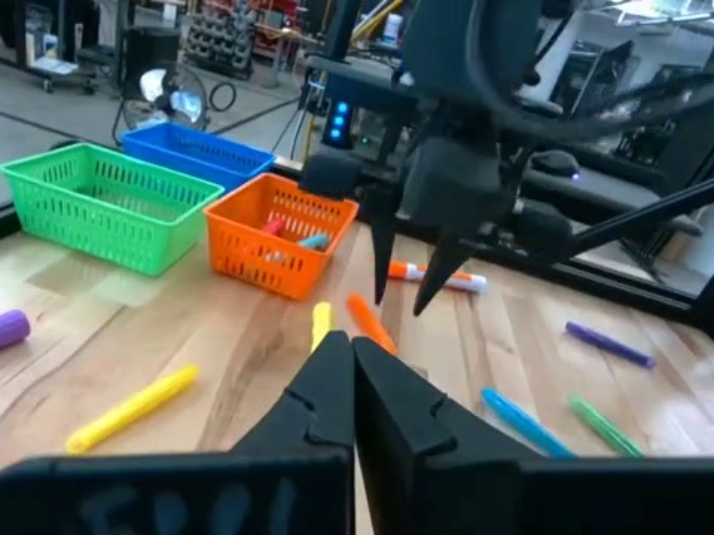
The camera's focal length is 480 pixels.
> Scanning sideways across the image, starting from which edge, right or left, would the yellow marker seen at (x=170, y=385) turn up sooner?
left
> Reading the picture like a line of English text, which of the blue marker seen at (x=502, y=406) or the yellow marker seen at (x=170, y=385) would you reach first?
the yellow marker
